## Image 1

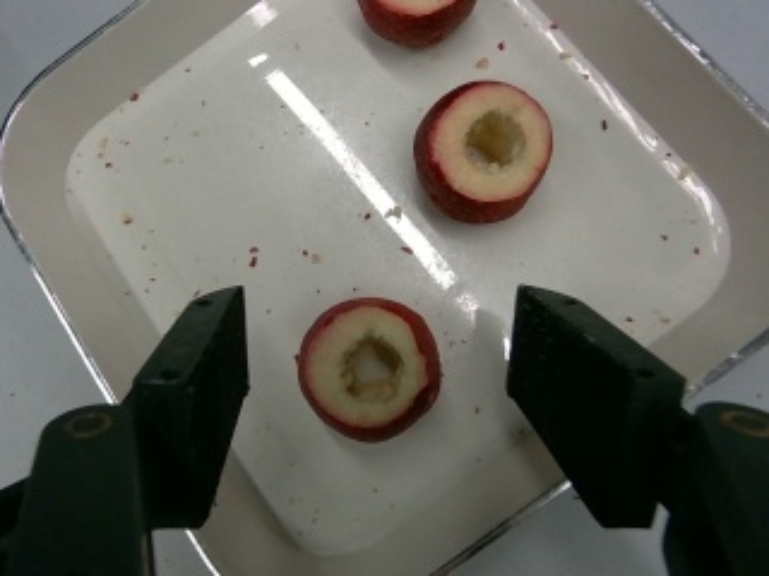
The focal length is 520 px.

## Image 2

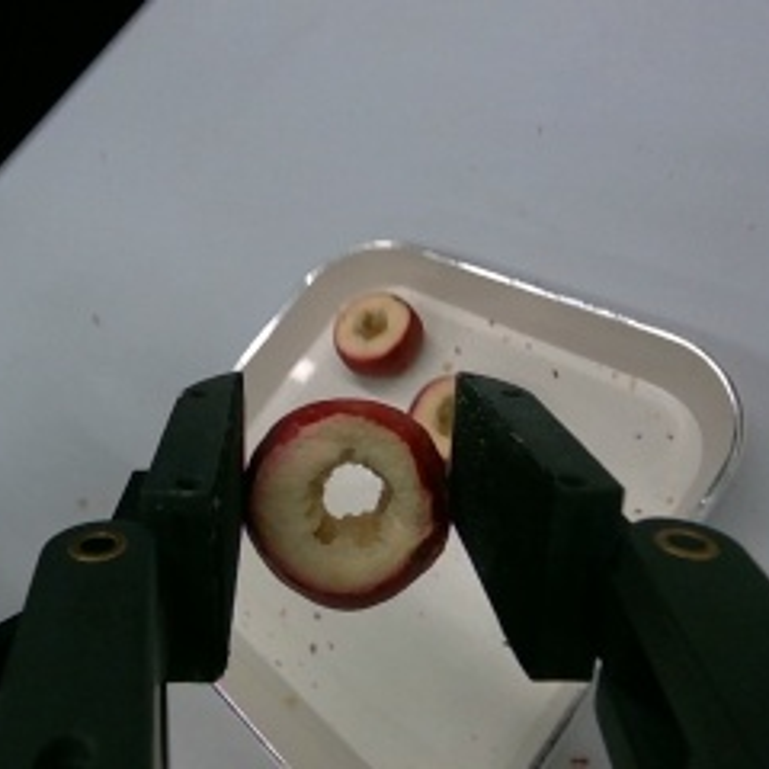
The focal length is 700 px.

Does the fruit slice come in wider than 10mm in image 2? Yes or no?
yes
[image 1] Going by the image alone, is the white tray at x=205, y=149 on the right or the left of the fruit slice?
left
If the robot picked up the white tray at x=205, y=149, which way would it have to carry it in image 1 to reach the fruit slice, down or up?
down
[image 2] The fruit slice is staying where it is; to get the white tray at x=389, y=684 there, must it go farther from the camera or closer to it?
closer
